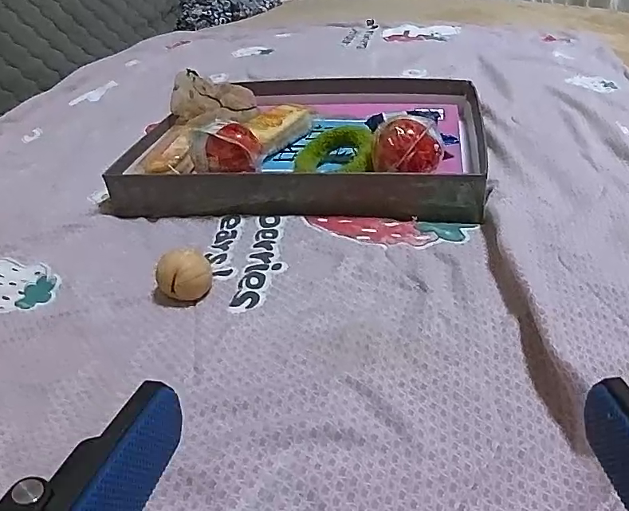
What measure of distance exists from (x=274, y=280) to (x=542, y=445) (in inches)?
6.73

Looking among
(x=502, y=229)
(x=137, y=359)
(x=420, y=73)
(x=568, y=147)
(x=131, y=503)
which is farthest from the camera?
(x=420, y=73)

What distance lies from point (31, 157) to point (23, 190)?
100 millimetres

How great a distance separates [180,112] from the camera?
471 millimetres

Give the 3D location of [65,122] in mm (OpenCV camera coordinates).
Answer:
(-350, -178, 599)

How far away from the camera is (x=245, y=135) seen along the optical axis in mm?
357

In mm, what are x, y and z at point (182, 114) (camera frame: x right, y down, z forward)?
(-136, -140, 468)

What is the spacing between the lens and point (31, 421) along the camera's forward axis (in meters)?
0.199

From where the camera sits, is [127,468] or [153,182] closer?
[127,468]

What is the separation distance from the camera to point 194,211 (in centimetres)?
37.4

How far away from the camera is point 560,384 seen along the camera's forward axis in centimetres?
18.3

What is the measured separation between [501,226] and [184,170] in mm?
262

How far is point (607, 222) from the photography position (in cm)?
28.5

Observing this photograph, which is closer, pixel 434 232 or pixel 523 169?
pixel 434 232

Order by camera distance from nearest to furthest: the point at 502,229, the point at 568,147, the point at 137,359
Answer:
1. the point at 137,359
2. the point at 502,229
3. the point at 568,147

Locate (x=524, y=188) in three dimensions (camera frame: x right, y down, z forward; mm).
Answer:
(156, -50, 339)

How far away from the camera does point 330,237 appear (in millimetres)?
319

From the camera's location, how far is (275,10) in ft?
4.617

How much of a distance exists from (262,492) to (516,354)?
4.96 inches

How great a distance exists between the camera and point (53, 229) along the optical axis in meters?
0.365

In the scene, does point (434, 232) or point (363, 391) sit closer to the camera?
point (363, 391)

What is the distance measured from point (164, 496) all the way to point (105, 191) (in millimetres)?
327

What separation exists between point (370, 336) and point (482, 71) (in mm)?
481
